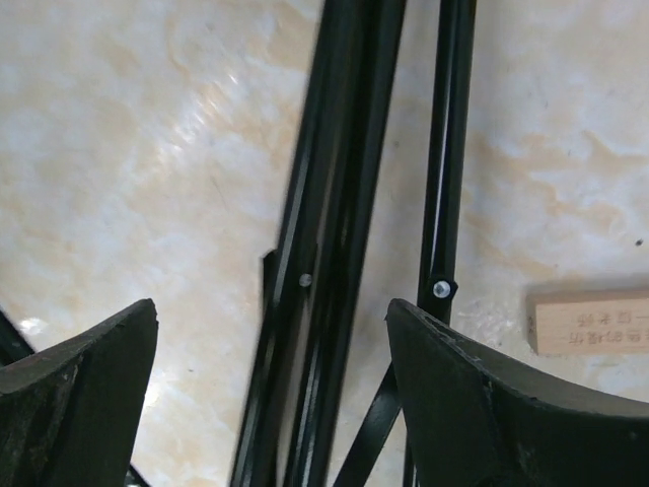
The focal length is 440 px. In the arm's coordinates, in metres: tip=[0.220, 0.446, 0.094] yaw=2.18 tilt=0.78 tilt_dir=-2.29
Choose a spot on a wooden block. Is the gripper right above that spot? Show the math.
Wooden block: pixel (646, 320)
Spot straight below the gripper: (311, 269)
Offset right in the picture ≈ 0.144 m
Offset up in the picture ≈ -0.012 m
Picture right, in the arm's axes = (cos(yaw), sin(yaw)) = (cos(2.18), sin(2.18)) = (-0.572, 0.820)
Picture up, in the arm's axes = (-sin(yaw), cos(yaw)) = (-0.820, -0.572)
Move = offset right × picture right + offset up × picture up = 0.144 × (-0.572, 0.820) + (-0.012) × (-0.820, -0.572) = (-0.073, 0.125) m
Goal = tip + move = (0.220, 0.446) + (-0.073, 0.125) = (0.147, 0.571) m
Distance to move = √((-0.073)² + 0.125²) = 0.145 m
Lined up (within 0.02 m)? 0.145 ≥ 0.02, so no
